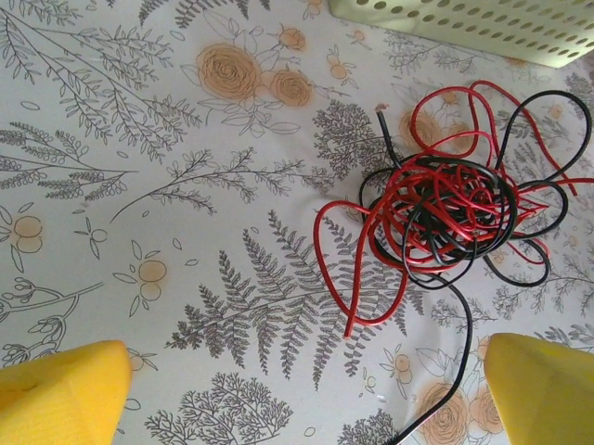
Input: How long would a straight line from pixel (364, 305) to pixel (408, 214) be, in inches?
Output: About 2.4 inches
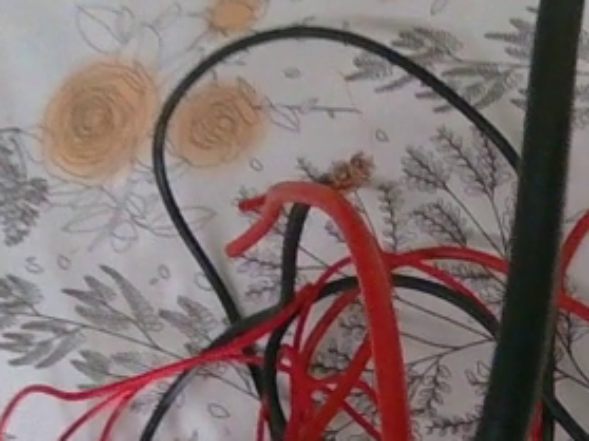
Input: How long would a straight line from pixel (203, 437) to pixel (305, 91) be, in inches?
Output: About 4.0 inches
